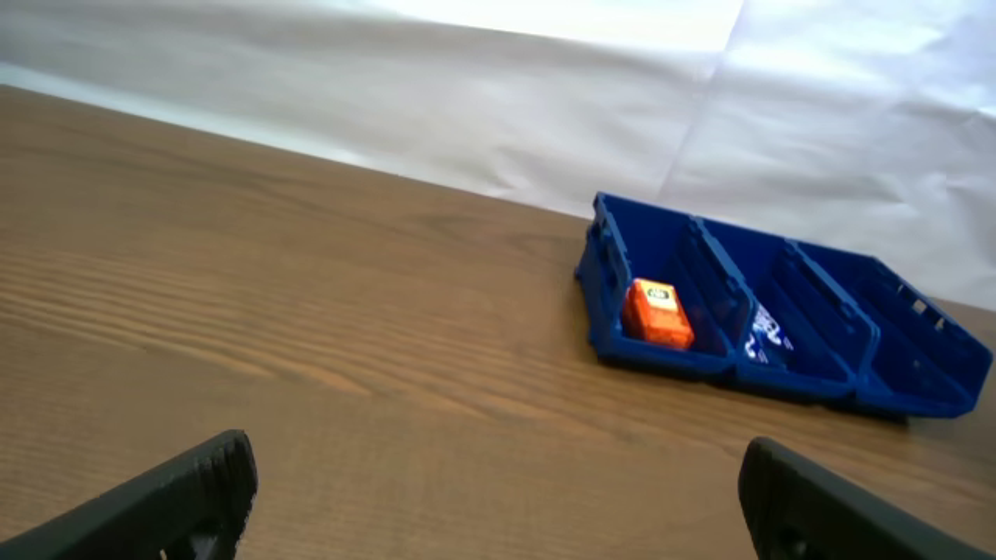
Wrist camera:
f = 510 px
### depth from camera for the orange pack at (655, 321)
38.4cm

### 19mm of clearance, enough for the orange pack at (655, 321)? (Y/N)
N

